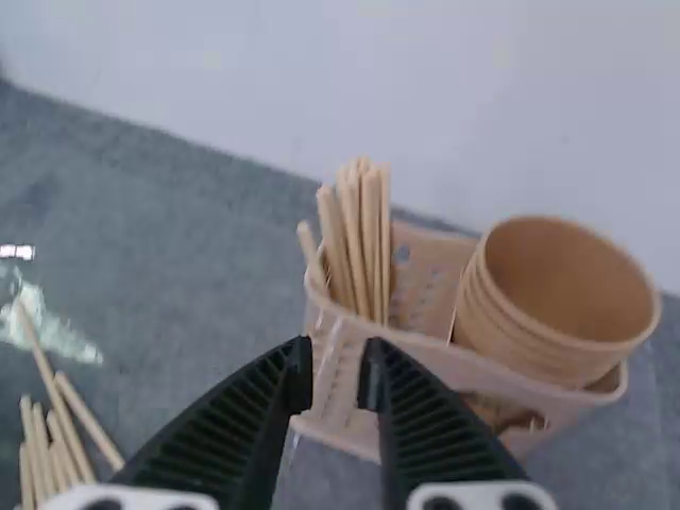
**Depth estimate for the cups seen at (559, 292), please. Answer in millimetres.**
Maybe 252 millimetres.

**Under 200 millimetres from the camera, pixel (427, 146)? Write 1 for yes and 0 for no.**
0

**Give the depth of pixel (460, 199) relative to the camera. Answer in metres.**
Pixel (460, 199) sits about 0.500 metres away.

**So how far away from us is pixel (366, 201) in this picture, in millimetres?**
Around 237 millimetres.

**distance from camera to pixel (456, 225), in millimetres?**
It's about 514 millimetres away.

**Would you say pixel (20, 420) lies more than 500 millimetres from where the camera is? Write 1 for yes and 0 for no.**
0

